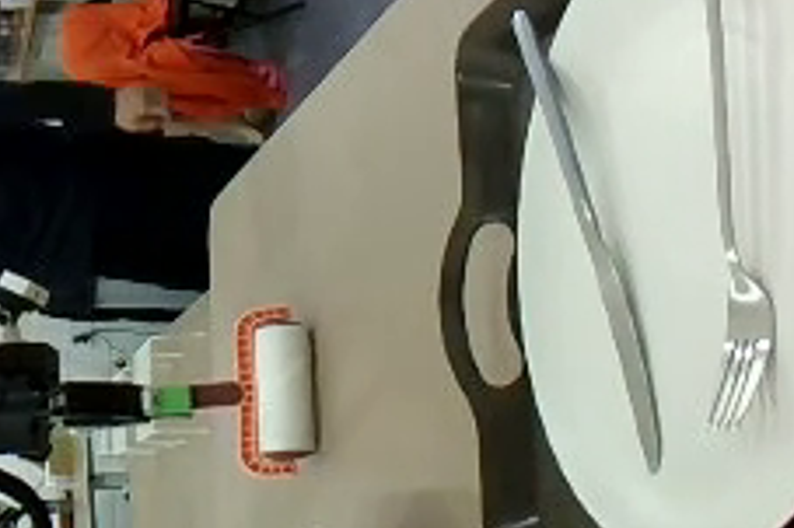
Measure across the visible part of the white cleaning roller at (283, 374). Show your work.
Real size ≈ 10.5 cm
Edges: (281, 322), (287, 455)
Size in pixels = √((287 − 281)² + (455 − 322)²) = 133 px
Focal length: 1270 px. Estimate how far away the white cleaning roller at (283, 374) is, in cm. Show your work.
Distance = focal length × real size / size in pixels = 1270 × 10.5 / 133 = 100.3 cm
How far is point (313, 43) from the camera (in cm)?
365.7
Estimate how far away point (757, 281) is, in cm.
43.2
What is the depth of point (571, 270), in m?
0.560
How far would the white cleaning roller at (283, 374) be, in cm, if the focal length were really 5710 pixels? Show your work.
Distance = focal length × real size / size in pixels = 5710 × 10.5 / 133 = 450.8 cm
